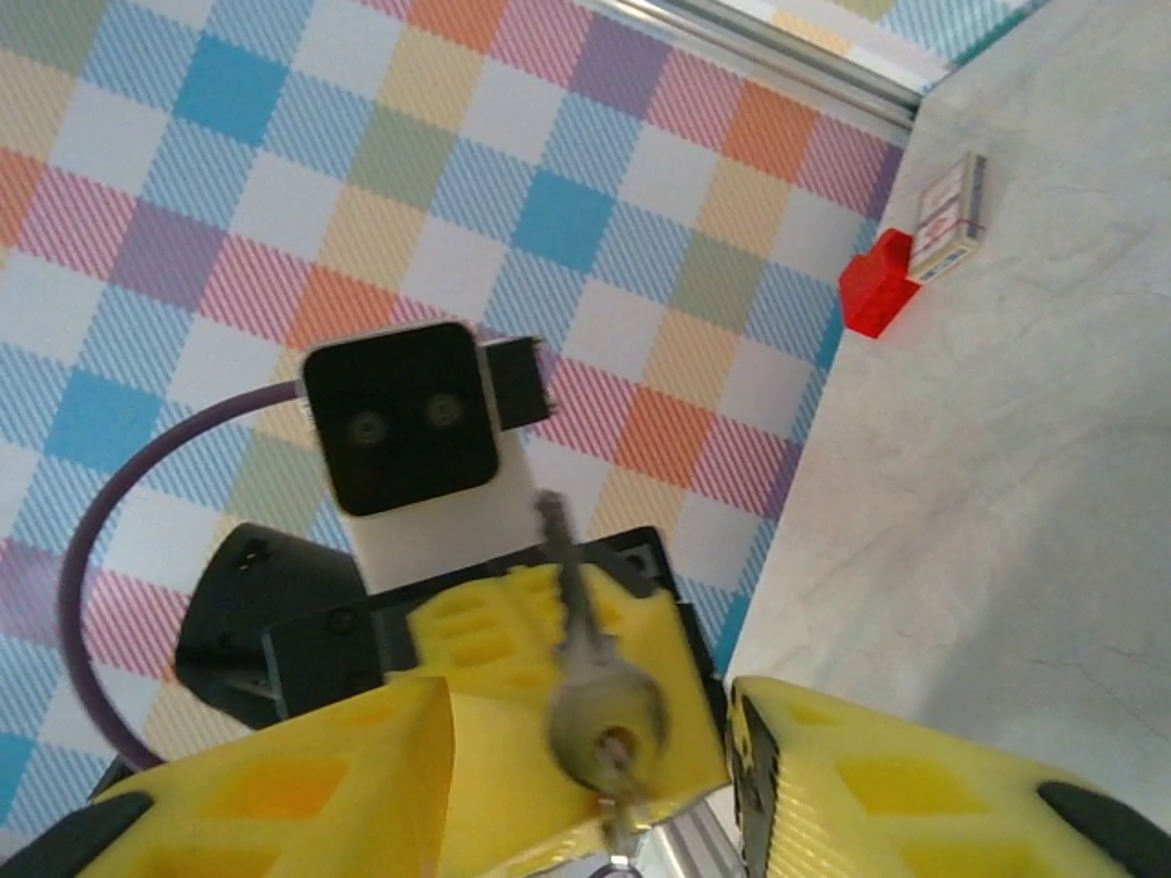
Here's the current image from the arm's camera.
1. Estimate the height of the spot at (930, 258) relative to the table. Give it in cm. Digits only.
1.8
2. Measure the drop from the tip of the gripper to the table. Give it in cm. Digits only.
26.9
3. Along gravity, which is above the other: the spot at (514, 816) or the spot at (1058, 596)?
spot at (514, 816)
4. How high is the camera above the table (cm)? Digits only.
29.4
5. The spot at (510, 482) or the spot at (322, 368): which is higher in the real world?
spot at (322, 368)
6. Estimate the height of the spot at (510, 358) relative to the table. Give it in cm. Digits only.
29.4
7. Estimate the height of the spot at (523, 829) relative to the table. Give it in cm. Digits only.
27.1
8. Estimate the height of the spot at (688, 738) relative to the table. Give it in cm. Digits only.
24.9
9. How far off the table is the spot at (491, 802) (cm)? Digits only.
27.5
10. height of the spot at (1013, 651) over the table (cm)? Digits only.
0.0
